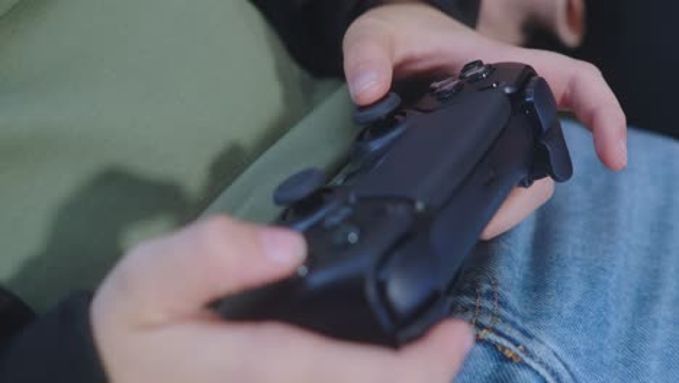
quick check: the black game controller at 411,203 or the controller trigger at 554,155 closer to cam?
The black game controller
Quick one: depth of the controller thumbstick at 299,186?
38.6cm
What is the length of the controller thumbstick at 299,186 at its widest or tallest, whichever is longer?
1.9cm
